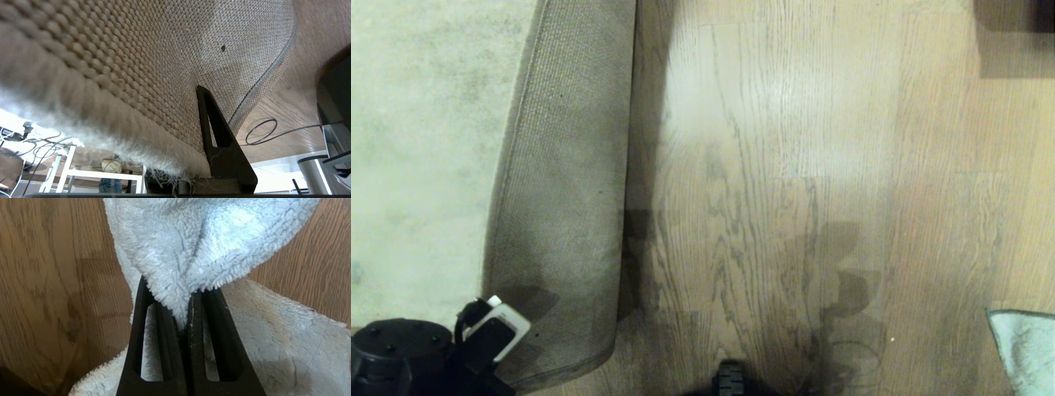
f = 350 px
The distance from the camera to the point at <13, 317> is 50.6 centimeters.
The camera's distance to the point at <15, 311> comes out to 50.2 centimeters.
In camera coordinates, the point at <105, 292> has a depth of 49.7 centimeters.
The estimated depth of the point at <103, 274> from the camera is 48.6 centimeters.
